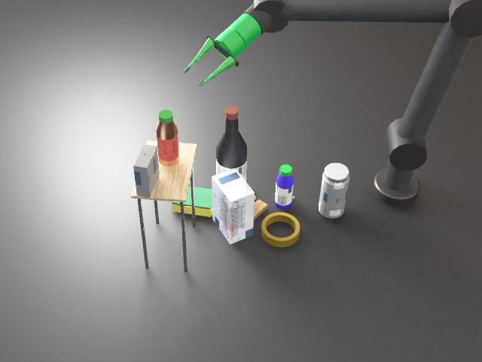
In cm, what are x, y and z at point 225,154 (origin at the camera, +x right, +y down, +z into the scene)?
(-3.7, -6.4, 173.1)

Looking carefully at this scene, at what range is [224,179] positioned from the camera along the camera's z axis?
172.5 cm

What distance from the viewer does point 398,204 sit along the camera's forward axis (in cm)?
187.0

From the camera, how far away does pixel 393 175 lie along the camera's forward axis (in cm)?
184.3

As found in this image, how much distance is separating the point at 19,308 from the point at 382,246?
87.6 centimetres

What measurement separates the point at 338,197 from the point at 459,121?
1.894 feet

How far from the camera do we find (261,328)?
160.6 centimetres

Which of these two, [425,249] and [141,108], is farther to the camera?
[141,108]

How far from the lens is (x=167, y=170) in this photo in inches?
62.37

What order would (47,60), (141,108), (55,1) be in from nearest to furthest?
(141,108), (47,60), (55,1)

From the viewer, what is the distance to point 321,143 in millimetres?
2054

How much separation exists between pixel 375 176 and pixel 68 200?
814mm

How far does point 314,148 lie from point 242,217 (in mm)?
412

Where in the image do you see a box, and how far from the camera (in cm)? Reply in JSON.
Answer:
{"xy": [146, 170], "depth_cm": 146.6}

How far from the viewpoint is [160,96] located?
7.201ft

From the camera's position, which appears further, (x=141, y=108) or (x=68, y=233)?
(x=141, y=108)

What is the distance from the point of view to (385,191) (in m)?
1.871

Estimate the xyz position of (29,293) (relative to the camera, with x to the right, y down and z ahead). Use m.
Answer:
(-0.489, 0.261, 1.663)
